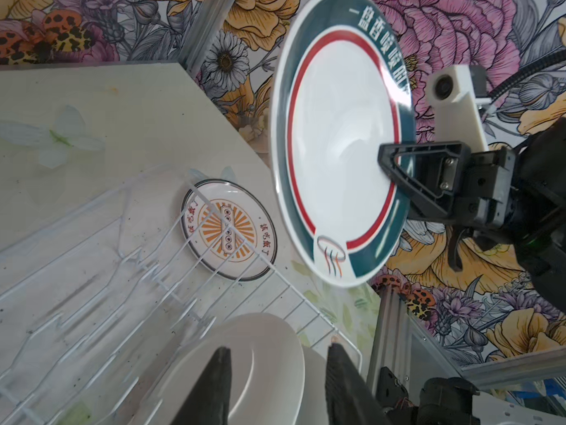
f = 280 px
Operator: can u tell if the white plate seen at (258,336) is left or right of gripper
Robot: left
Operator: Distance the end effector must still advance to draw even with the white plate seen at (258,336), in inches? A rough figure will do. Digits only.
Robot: 5
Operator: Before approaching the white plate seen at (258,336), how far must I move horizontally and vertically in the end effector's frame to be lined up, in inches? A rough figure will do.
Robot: 1 left and 5 down
